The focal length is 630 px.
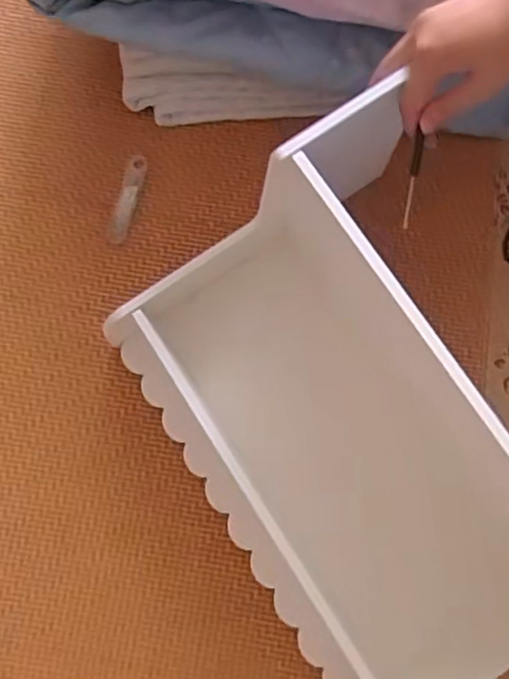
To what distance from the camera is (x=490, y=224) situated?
0.58m

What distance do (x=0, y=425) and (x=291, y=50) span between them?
0.41 m

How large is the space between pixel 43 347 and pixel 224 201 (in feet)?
0.70

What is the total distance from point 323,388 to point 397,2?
0.999ft

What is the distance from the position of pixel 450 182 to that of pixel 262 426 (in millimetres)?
288

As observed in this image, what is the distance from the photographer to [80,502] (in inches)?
22.50

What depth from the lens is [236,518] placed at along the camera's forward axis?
1.781 ft

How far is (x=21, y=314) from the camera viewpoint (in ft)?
1.89

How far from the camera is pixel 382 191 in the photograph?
0.58 metres

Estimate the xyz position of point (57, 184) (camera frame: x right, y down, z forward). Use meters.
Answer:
(-0.189, -0.151, 0.586)

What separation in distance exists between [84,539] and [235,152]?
1.238ft

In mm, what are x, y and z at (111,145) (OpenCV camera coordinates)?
(-139, -192, 593)

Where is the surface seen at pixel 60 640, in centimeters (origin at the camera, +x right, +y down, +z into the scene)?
(-16.4, 24.8, 56.4)

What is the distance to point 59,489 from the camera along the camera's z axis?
57.3 centimetres

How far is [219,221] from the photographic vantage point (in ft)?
1.94

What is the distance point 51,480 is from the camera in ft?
1.88

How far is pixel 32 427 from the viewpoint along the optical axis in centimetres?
57.3

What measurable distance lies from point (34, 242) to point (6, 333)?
88 mm

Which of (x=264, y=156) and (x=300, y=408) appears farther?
(x=264, y=156)
